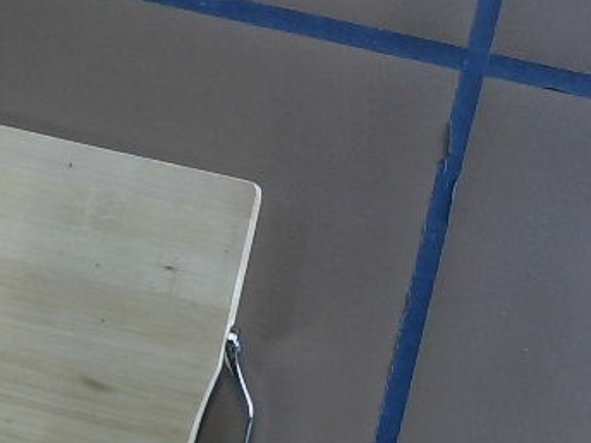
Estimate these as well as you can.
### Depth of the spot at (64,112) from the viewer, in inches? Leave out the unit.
14.5

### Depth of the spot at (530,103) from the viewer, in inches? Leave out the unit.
13.9

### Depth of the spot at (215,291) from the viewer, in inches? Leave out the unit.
13.6

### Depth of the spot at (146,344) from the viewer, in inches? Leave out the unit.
13.6

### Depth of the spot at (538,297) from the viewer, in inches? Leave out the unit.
13.7

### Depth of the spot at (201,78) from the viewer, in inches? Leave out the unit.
14.3

